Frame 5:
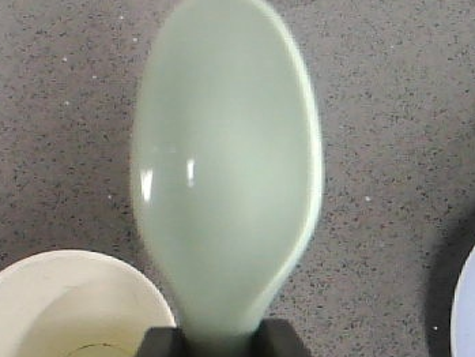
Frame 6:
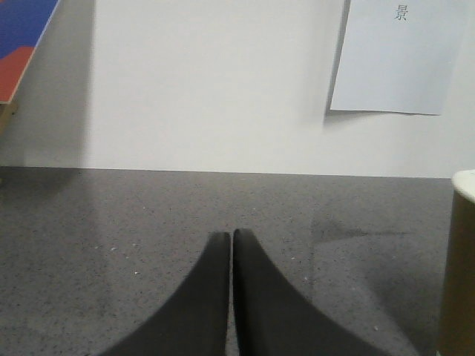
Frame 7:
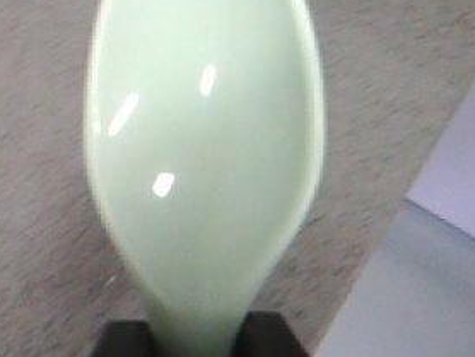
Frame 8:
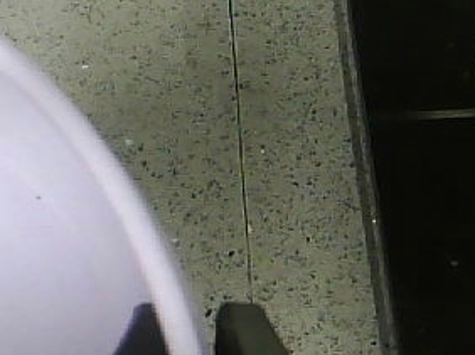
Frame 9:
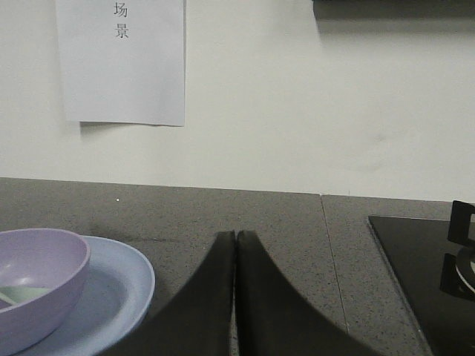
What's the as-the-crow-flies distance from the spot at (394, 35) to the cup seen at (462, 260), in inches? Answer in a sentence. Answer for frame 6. They're about 18.3 inches apart.
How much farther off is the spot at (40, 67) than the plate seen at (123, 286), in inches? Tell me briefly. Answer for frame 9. Looks like 12.8 inches.
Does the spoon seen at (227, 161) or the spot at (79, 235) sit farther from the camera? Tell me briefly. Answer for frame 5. Probably the spot at (79, 235).
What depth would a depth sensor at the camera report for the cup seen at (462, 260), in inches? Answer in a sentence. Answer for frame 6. It's roughly 8.5 inches from the lens.
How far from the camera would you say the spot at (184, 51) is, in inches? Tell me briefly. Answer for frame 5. 5.1 inches from the camera.
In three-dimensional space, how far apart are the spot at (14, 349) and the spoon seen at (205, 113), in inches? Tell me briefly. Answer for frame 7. Roughly 10.6 inches.
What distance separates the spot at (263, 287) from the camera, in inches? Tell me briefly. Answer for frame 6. 3.2 inches, roughly.
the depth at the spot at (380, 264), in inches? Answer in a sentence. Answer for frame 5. The spot at (380, 264) sits about 16.7 inches away.
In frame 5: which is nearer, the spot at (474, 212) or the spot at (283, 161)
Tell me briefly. The spot at (283, 161), it seems.
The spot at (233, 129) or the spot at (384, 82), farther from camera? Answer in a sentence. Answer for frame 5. It's the spot at (384, 82).
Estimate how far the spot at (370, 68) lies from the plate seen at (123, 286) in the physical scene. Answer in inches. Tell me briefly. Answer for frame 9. 18.8 inches or so.
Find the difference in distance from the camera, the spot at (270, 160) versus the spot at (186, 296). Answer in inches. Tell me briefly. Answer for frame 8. Something like 11.9 inches.
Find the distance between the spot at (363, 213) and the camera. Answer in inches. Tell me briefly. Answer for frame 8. Roughly 15.3 inches from the viewpoint.
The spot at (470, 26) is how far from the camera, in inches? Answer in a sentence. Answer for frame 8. It's about 16.7 inches away.
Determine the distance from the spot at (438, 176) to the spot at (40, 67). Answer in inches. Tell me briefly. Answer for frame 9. Somewhere around 28.2 inches.
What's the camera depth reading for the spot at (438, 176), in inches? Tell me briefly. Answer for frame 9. 24.1 inches.
